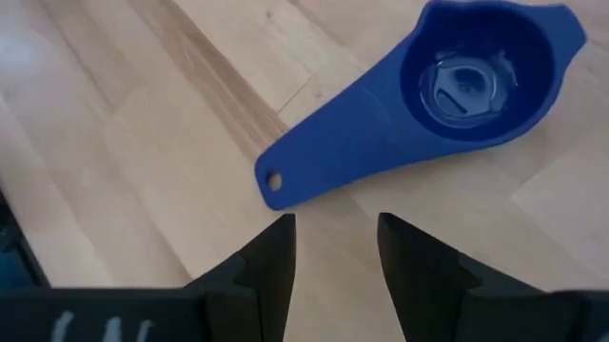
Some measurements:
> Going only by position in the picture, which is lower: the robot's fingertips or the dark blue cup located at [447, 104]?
the robot's fingertips
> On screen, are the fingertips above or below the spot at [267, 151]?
below
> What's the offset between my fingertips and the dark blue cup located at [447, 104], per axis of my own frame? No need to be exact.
right 44 mm, up 39 mm, forward 24 mm
